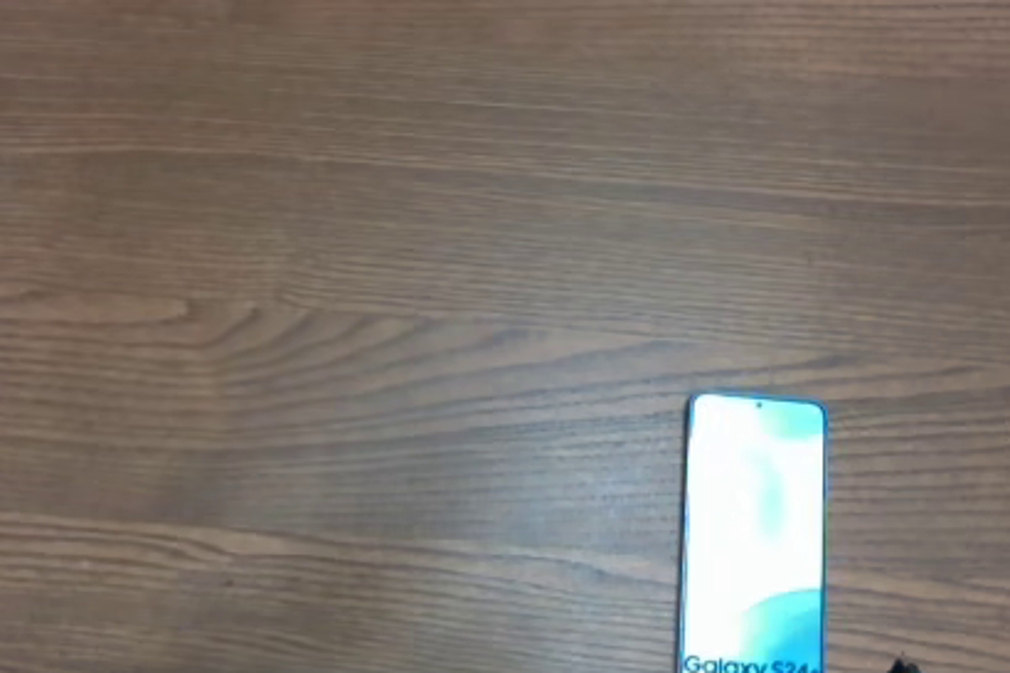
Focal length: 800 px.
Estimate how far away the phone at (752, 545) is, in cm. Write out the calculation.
Physical size: about 7.4 cm
Edge pixels: (684, 543), (825, 548)
Apparent size = sqrt((825 - 684)^2 + (548 - 543)^2) = 141 px
Depth = focal length * physical size / apparent size = 800 * 7.4 / 141 = 42.0 cm
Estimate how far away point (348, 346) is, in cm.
43.8
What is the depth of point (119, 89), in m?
0.459
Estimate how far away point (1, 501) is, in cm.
41.6
